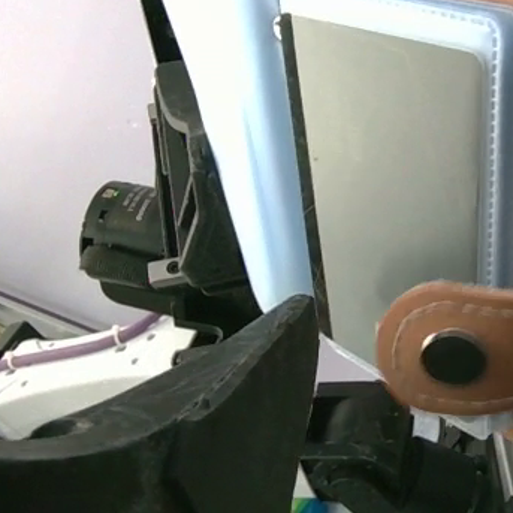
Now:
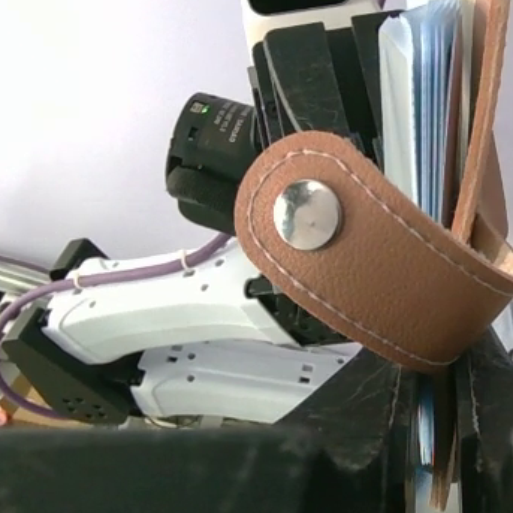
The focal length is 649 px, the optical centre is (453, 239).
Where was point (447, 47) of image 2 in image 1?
moved
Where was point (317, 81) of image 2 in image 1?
moved
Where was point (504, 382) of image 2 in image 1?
on the gripper
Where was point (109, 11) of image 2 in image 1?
out of view
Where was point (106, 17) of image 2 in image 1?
out of view
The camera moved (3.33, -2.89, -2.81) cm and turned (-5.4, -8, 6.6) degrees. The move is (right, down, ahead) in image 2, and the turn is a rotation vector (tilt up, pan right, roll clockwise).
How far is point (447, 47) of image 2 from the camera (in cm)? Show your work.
In image 1: it moved, so can't triangulate
Depth ≈ 9.6 cm
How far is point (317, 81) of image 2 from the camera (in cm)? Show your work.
In image 1: it moved, so can't triangulate
Depth ≈ 22.2 cm
